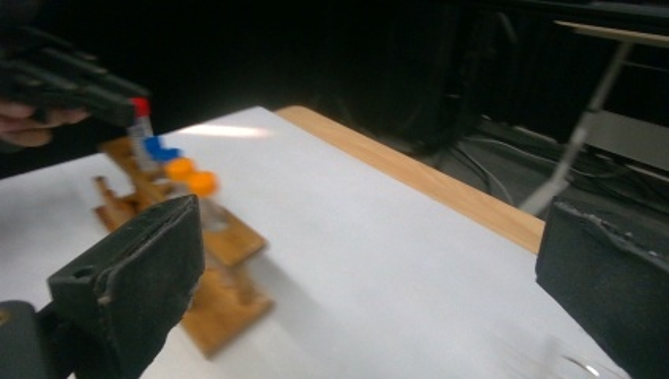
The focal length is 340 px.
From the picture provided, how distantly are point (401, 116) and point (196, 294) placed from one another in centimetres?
144.4

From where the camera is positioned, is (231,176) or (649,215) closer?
(231,176)

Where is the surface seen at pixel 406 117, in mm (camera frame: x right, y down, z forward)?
(338, -333, 1601)

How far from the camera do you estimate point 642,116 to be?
145.4 centimetres

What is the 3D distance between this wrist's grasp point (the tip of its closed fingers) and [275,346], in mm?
216

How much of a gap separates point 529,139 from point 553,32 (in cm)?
57.3

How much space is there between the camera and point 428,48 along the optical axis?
139.6 centimetres

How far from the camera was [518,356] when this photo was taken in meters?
0.281

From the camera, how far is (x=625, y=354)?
64 mm

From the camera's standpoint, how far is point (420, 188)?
508 mm

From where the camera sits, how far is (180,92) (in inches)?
47.46

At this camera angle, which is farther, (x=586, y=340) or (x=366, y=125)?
(x=366, y=125)

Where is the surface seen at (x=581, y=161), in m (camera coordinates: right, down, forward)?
(1.290, -0.141, 1.773)

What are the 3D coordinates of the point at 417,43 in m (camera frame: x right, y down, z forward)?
(0.342, -0.597, 1.403)

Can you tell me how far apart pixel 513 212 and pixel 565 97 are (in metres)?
1.776

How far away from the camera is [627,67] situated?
4.781 ft

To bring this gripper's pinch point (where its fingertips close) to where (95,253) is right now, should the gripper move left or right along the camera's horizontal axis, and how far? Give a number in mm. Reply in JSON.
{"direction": "left", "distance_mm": 50}

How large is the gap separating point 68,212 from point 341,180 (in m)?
0.337

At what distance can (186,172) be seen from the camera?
0.265 meters

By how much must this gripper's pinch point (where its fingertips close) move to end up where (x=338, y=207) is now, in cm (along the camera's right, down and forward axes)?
(-0.3, 1.7, 31.9)

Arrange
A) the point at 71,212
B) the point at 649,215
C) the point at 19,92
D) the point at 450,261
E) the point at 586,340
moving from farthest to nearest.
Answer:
the point at 649,215 → the point at 71,212 → the point at 450,261 → the point at 586,340 → the point at 19,92

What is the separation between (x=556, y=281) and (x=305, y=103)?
173.1cm

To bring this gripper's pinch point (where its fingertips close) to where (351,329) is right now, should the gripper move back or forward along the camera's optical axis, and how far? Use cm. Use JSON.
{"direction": "forward", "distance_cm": 18.4}

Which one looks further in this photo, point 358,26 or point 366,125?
point 366,125

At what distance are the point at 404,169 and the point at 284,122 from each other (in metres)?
0.235

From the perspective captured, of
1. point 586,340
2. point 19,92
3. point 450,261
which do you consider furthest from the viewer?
point 450,261

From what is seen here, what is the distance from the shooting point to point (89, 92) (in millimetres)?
274
